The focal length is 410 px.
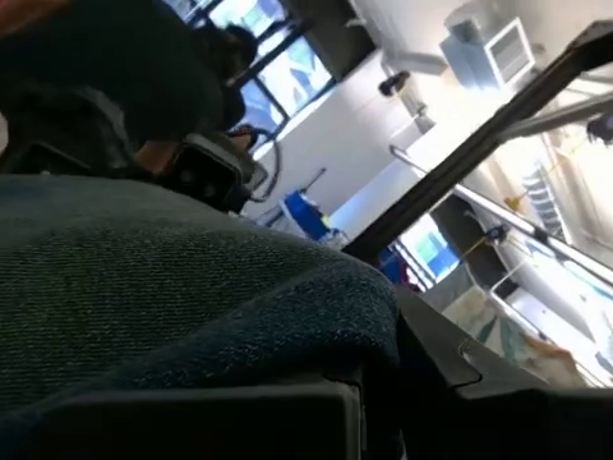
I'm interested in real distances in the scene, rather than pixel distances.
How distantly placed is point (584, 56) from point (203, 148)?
1.943 feet

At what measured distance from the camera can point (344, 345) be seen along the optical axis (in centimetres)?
7.0

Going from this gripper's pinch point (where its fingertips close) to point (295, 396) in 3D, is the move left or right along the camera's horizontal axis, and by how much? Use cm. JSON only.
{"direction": "left", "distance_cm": 2.0}

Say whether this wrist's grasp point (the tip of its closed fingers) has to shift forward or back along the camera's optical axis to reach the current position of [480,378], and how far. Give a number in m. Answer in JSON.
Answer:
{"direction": "back", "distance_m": 0.051}

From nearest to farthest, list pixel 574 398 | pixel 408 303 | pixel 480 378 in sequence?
pixel 574 398
pixel 480 378
pixel 408 303

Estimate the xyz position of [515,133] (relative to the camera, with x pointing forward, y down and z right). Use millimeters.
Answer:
(572, -139, 300)

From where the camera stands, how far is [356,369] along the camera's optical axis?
63mm

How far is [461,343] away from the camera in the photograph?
69 mm

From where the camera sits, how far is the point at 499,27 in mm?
2382

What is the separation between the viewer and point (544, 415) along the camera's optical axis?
3.4 cm

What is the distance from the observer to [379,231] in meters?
0.592

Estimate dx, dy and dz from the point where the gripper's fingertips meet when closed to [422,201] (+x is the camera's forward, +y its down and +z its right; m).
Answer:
(0.474, -0.061, 0.147)

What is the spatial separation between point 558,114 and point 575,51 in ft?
0.397

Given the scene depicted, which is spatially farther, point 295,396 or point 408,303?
point 408,303

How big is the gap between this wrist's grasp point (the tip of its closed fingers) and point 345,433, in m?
0.075

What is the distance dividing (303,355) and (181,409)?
33mm

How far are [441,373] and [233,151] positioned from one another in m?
0.282

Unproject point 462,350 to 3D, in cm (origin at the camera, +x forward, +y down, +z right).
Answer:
(6.7, 2.0, 2.6)

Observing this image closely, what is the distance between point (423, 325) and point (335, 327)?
0.059 ft

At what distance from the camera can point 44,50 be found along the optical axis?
869 millimetres

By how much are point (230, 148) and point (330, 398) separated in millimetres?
301

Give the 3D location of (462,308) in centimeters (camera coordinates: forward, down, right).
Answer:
(237.0, 46.4, 92.5)

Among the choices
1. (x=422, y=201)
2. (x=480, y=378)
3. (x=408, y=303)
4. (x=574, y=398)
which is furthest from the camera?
(x=422, y=201)

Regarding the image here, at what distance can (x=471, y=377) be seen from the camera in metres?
0.058

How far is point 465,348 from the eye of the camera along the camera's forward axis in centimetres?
6.8

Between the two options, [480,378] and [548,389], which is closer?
[548,389]
